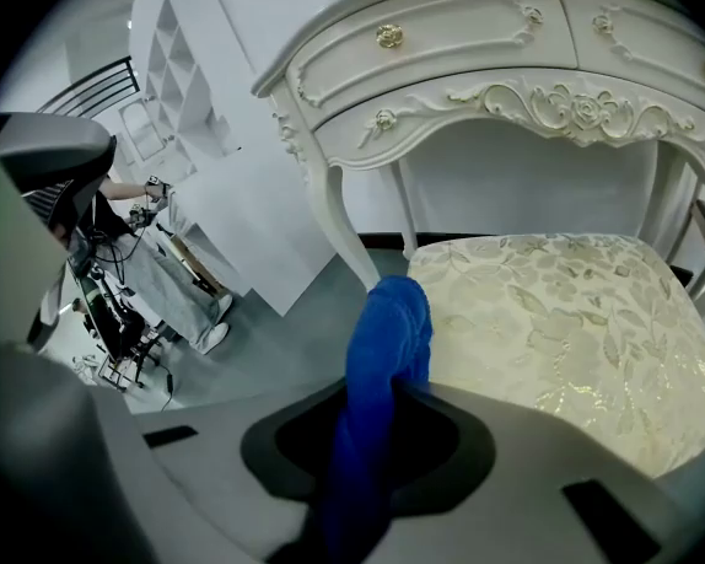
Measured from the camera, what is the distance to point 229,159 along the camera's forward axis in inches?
24.76

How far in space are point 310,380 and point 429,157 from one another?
933 mm

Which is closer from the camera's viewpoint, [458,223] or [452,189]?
[452,189]

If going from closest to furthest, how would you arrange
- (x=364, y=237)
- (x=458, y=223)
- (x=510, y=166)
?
(x=510, y=166) → (x=458, y=223) → (x=364, y=237)

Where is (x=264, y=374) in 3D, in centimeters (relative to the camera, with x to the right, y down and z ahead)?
(-40.8, 41.8, 76.6)

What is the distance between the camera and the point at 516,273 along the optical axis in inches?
4.89

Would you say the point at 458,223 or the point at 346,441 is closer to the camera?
the point at 346,441

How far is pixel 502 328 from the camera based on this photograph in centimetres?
10.1

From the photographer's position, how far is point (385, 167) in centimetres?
57.2

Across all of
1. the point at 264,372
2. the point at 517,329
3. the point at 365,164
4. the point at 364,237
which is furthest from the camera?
the point at 364,237

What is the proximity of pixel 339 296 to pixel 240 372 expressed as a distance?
0.656 metres

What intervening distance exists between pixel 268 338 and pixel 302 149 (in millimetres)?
873

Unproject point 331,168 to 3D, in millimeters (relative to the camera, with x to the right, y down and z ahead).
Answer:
(-46, -224, 337)

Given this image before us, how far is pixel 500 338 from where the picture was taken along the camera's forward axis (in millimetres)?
98

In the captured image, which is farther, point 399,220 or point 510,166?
point 399,220

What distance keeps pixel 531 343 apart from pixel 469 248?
114mm

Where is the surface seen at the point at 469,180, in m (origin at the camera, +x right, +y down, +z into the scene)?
(0.403, -0.362, 0.526)

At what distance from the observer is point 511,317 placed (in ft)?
0.339

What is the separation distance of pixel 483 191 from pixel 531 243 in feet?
1.807

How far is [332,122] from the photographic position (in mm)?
235

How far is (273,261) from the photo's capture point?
0.870 meters

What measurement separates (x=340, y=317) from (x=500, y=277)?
0.717 meters

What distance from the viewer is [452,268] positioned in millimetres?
161
